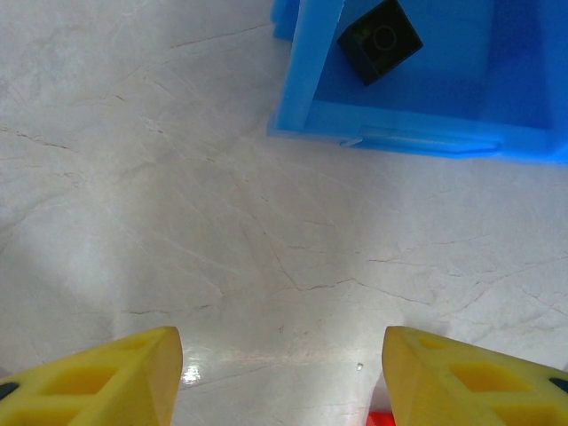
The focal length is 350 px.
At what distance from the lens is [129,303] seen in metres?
0.204

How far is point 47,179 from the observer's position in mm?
191

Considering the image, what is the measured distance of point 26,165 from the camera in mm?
188

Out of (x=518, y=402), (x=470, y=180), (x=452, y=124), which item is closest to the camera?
(x=518, y=402)

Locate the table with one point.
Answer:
(204, 368)

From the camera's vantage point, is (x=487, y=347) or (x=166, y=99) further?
(x=487, y=347)

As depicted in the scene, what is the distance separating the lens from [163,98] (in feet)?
0.643

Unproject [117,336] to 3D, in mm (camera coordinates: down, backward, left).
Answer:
(73, -205, 96)

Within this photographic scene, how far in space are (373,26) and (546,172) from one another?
6.38 inches

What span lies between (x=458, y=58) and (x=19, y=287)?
0.293 m

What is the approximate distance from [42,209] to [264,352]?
0.509ft

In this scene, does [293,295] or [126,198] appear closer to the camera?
[126,198]

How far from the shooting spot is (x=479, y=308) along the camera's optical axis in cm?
24.2

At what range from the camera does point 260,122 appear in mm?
205

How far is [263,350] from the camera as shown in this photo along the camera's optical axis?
0.220 m

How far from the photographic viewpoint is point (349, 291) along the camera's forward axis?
22.5 cm

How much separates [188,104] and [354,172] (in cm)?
10.7

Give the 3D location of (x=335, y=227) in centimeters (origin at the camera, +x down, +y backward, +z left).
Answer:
(0.8, -21.9, -3.5)
